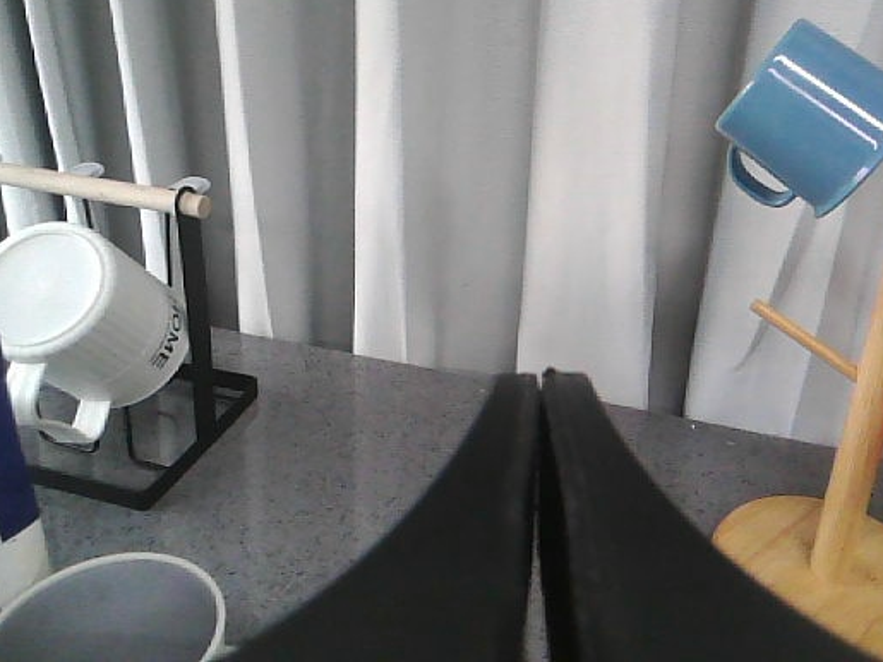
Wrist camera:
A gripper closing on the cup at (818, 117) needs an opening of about 6.5 centimetres.
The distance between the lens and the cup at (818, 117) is 37.2 centimetres.
